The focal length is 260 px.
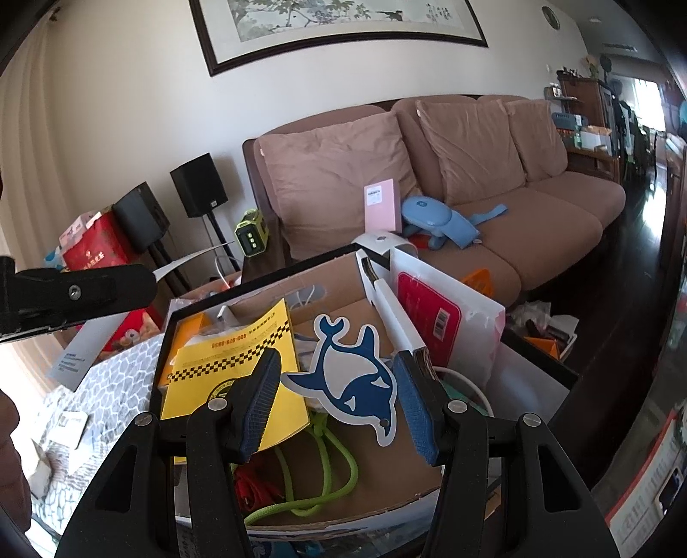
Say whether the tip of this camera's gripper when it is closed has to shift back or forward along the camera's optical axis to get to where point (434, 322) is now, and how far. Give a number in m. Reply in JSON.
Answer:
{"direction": "forward", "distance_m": 0.101}

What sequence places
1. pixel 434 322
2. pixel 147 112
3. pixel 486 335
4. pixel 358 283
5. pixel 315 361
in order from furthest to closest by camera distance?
pixel 147 112
pixel 358 283
pixel 434 322
pixel 486 335
pixel 315 361

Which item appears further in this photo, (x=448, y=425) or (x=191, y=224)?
(x=191, y=224)

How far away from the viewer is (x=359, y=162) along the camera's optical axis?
867 mm

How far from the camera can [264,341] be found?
0.657ft

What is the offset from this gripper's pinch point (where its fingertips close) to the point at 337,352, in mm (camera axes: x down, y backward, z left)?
(-2, -2, 1)

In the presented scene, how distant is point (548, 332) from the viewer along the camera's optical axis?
682 millimetres

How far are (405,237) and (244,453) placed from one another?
820 millimetres

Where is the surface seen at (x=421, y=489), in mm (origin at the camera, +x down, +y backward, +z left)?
(123, -118, -51)

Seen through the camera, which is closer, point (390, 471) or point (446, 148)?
point (390, 471)

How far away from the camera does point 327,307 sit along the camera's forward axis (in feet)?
1.034

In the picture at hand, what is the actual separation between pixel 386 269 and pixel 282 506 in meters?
0.255

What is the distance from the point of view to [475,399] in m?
0.164

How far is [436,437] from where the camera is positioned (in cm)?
6.6

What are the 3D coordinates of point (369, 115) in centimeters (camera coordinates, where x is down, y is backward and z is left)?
(-69.6, -92.2, -13.3)

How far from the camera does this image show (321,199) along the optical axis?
85.0 cm

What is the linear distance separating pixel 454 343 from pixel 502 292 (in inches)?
20.89

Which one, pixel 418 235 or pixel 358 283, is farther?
pixel 418 235

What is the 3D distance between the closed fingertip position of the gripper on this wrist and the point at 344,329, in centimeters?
1.8

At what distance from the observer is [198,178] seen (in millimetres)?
847

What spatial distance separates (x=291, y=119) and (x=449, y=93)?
915mm

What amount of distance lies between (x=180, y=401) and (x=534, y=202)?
122.4 centimetres

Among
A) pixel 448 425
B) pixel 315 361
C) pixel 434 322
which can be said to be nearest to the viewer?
pixel 448 425

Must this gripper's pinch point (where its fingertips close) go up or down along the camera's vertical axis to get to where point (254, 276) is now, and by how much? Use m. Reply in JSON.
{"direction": "up", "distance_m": 0.055}

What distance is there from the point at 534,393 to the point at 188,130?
4.421 ft

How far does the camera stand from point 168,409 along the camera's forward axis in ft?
0.518

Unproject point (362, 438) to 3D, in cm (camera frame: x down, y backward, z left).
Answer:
(10.8, -16.4, -1.8)
